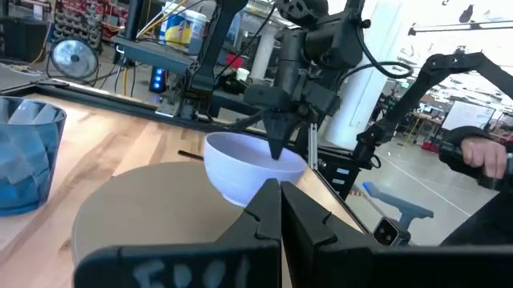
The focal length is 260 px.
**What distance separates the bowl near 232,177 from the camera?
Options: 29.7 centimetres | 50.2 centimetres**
29.7 centimetres

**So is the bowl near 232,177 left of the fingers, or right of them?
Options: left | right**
left

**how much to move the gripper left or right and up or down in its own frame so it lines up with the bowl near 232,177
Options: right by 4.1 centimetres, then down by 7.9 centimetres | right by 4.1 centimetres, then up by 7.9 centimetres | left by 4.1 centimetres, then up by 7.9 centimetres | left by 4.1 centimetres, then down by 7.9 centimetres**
left by 4.1 centimetres, then down by 7.9 centimetres

